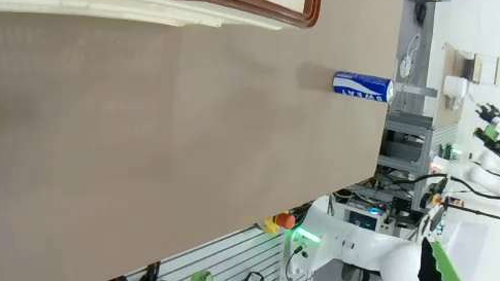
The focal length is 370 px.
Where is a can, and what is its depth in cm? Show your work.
Pixel: (356, 84)
Endpoints: (333, 81), (393, 91)
Size in pixels = √((393 - 333)² + (91 - 81)²) = 61 px
Physical size ≈ 13.3 cm
Distance = focal length · physical size / size in pixels = 370 · 13.3 / 61 = 80.7 cm
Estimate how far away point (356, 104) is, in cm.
93.7
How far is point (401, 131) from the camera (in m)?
2.723
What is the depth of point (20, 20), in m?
0.273
